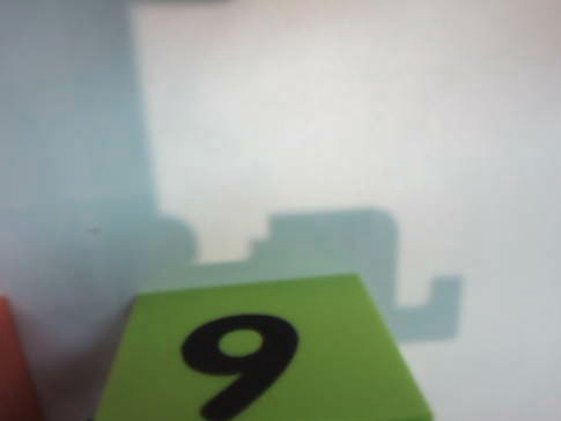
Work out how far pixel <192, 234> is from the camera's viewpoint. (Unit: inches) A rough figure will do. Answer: That's 5 in.
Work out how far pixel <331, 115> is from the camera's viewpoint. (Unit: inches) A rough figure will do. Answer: Somewhere near 4 in.
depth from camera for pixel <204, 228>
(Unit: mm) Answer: It's 115 mm away.
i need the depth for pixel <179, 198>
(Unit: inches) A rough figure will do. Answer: 4 in.
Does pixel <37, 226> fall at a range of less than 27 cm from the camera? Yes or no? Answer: yes
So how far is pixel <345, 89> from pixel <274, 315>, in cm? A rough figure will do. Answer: approx 5 cm
